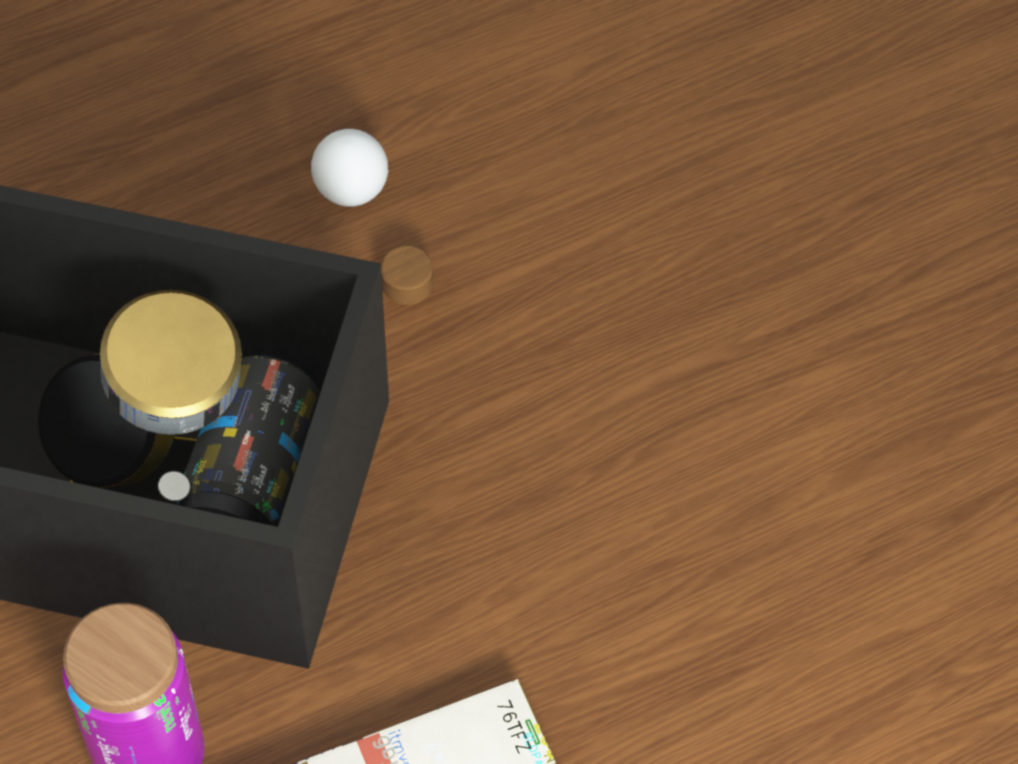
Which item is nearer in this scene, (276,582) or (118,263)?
(276,582)

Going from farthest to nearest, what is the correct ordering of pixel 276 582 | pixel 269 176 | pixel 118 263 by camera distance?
pixel 269 176, pixel 118 263, pixel 276 582

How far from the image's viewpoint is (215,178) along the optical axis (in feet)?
5.894

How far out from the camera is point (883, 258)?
1.768 meters

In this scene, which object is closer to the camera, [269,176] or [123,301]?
[123,301]

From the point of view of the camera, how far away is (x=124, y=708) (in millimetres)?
1437

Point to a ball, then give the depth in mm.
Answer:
(349,167), 1743 mm

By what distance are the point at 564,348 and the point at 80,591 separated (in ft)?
1.210

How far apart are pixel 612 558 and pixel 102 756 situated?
0.355m

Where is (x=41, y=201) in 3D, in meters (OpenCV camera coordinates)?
(-0.289, -0.112, 1.581)

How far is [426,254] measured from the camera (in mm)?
1740

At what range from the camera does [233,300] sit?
5.306 ft

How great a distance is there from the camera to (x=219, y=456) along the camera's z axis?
154.5cm

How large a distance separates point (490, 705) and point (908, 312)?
0.416m

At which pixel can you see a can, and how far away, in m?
(170,362), 1.541 m

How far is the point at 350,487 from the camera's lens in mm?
1623

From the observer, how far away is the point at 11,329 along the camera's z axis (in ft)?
5.648

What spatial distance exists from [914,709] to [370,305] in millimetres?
425

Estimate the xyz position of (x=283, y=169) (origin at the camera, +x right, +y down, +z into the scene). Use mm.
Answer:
(-159, -150, 1801)
